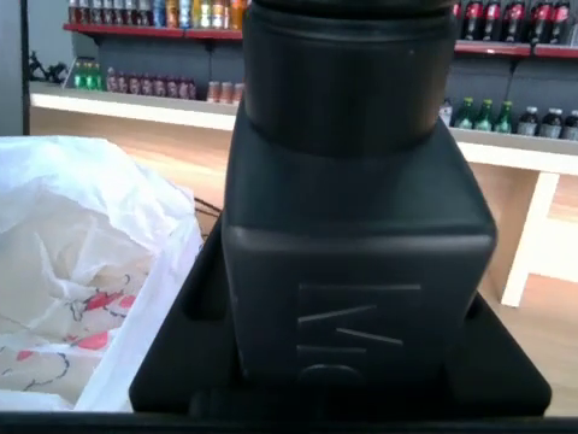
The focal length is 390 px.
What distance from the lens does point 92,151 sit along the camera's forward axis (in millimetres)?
345

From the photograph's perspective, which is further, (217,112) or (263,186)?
(217,112)

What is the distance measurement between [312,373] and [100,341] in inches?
11.48

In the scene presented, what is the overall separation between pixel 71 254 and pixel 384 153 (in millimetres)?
414

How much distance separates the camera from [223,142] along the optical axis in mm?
579

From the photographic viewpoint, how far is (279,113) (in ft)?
0.202

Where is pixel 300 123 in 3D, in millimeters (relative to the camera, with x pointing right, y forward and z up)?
(2, 60, 14)

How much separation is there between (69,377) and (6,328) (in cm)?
9.1

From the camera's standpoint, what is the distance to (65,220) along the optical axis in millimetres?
381

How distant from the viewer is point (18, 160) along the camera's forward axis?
1.060 feet

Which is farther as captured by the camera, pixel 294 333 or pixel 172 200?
pixel 172 200

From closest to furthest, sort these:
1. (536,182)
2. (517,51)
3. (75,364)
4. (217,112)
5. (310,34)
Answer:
1. (310,34)
2. (75,364)
3. (536,182)
4. (217,112)
5. (517,51)

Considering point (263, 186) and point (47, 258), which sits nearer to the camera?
point (263, 186)

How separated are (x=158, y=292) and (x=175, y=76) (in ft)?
5.760

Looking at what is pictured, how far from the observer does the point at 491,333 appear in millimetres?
76

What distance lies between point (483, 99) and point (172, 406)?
69.02 inches

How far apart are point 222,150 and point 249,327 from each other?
0.545m

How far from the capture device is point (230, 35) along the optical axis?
1.692m

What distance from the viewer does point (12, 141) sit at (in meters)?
0.323

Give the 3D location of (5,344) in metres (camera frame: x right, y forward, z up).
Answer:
(-0.227, 0.309, -0.102)

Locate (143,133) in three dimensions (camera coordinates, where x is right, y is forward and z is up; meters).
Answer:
(-0.231, 0.621, 0.133)

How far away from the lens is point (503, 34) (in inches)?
80.87

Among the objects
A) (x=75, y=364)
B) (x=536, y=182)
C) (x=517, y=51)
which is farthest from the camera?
(x=517, y=51)
